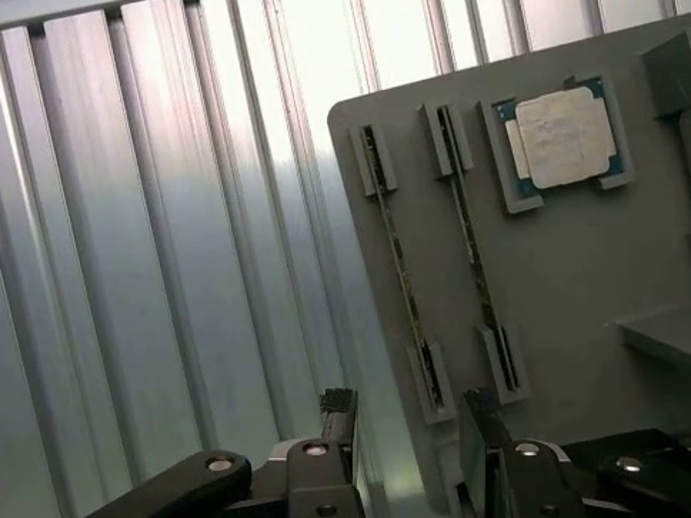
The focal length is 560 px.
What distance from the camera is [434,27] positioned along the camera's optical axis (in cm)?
28.0

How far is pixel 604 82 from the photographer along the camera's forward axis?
10.19 inches

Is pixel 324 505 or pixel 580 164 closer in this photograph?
pixel 324 505

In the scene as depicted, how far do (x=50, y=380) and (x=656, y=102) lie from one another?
13.31 inches

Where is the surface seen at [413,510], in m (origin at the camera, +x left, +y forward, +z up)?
(-0.036, 0.295, -0.130)

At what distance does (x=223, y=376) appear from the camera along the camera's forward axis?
29.4 centimetres

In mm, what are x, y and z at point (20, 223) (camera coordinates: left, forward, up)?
(165, 293, 18)

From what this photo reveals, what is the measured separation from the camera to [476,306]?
0.278 m

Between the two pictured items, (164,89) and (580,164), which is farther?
(164,89)

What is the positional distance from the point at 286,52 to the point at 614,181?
0.575 feet

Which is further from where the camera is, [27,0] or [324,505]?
[27,0]

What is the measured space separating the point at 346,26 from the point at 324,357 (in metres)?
0.169

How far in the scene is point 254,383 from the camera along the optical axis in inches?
11.55

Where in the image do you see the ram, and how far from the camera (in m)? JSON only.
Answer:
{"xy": [400, 261], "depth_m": 0.276}

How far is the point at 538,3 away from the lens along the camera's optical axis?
27.5 cm

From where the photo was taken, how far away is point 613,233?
0.274 m

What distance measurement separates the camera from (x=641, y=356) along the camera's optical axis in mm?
278

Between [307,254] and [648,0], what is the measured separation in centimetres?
21.9
